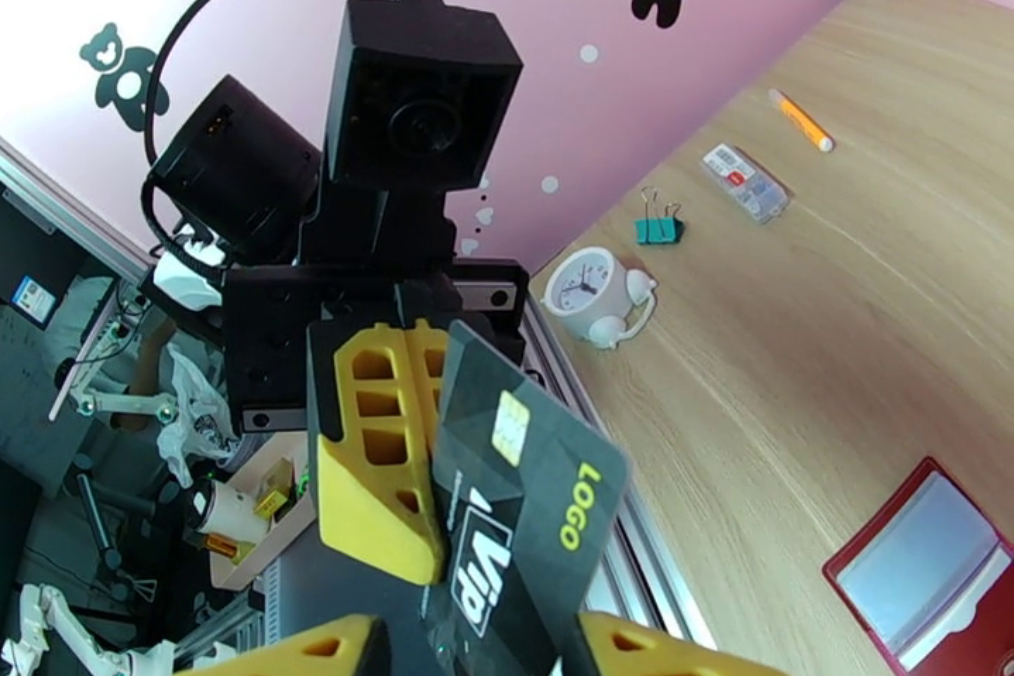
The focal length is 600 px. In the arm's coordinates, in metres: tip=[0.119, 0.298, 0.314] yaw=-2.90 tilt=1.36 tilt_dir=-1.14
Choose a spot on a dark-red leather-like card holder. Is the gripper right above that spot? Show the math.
Dark-red leather-like card holder: pixel (923, 565)
Spot straight below the gripper: (518, 651)
Error right in the image ≈ 0.093 m
Error up in the image ≈ 0.059 m
Image right, in the arm's axes = (cos(yaw), sin(yaw)) = (cos(-2.90), sin(-2.90)) = (-0.971, -0.239)
Image up, in the arm's axes = (-sin(yaw), cos(yaw)) = (0.239, -0.971)
Move = error right * image right + error up * image up = 0.093 * (-0.971, -0.239) + 0.059 * (0.239, -0.971) = (-0.076, -0.080) m
New position = tip + move = (0.119, 0.298) + (-0.076, -0.080) = (0.043, 0.218) m
Distance to move = sqrt((-0.076)^2 + (-0.080)^2) = 0.110 m
Lined up (within 0.02 m)? 0.110 >= 0.02, so no
